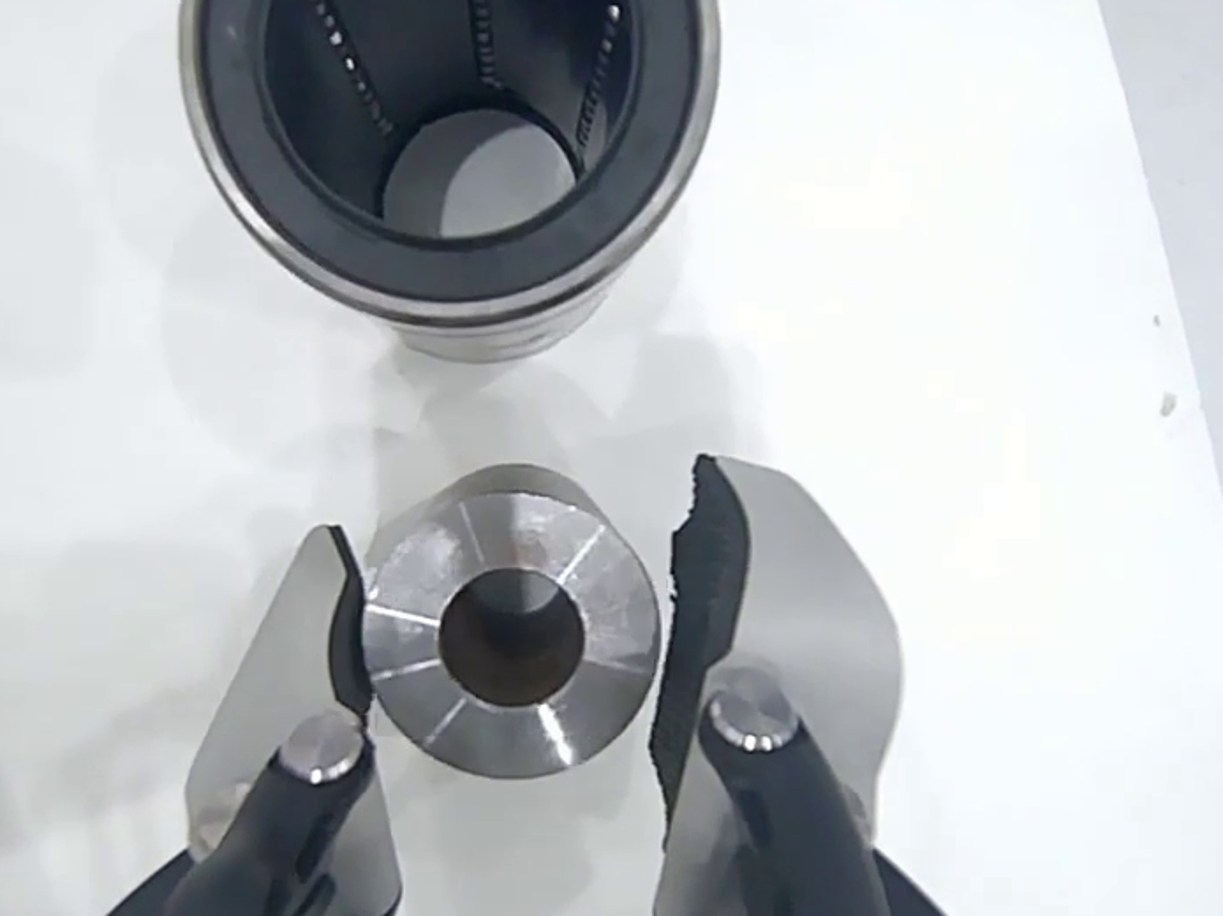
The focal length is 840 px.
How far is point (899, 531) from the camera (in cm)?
15.3
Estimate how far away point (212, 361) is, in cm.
14.8
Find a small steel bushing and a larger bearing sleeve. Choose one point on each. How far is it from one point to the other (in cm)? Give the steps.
Small steel bushing: pixel (510, 645), depth ≈ 10.4 cm
Larger bearing sleeve: pixel (444, 60), depth ≈ 12.1 cm
Difference in the image plane ≈ 8.3 cm
Depth difference = 12.1 − 10.4 = 1.7 cm
Straight-line distance = √(difference in the image plane² + depth difference²) = √(8.3² + 1.7²) = 8.5 cm
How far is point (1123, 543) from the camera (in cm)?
15.4
